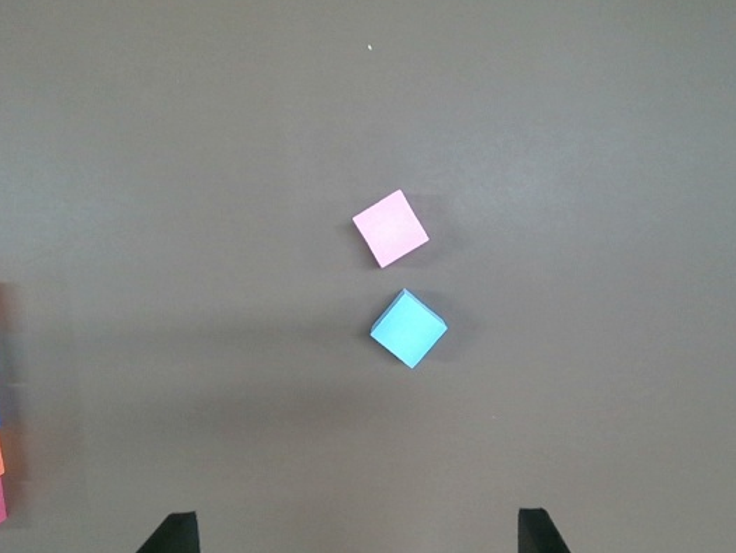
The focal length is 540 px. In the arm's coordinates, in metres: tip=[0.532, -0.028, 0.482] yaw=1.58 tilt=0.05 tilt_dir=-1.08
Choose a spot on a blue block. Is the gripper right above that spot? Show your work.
Blue block: at (409, 328)
Going straight down, the gripper lands at: (397, 323)
Gap right in the image ≈ 0.013 m
Gap up in the image ≈ -0.005 m
Image right, in the arm's axes = (cos(yaw), sin(yaw)) = (cos(1.58), sin(1.58)) = (-0.009, 1.000)
Image up, in the arm's axes = (-sin(yaw), cos(yaw)) = (-1.000, -0.009)
Move = gap right × image right + gap up × image up = 0.013 × (-0.009, 1.000) + (-0.005) × (-1.000, -0.009) = (0.005, 0.013) m
Target = tip + move = (0.532, -0.028) + (0.005, 0.013) = (0.537, -0.015) m
Length of the move = √(0.005² + 0.013²) = 0.014 m
Lined up (within 0.02 m)? 0.014 < 0.02, so yes
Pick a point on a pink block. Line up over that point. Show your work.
Pink block: at (389, 228)
Going straight down, the gripper lands at: (397, 323)
Gap right in the image ≈ -0.006 m
Gap up in the image ≈ 0.101 m
Image right, in the arm's axes = (cos(yaw), sin(yaw)) = (cos(1.58), sin(1.58)) = (-0.009, 1.000)
Image up, in the arm's axes = (-sin(yaw), cos(yaw)) = (-1.000, -0.009)
Move = gap right × image right + gap up × image up = -0.006 × (-0.009, 1.000) + 0.101 × (-1.000, -0.009) = (-0.101, -0.007) m
Target = tip + move = (0.532, -0.028) + (-0.101, -0.007) = (0.431, -0.035) m
Length of the move = √((-0.101)² + (-0.007)²) = 0.101 m
Lined up before moving (within 0.02 m)? 0.101 ≥ 0.02, so no
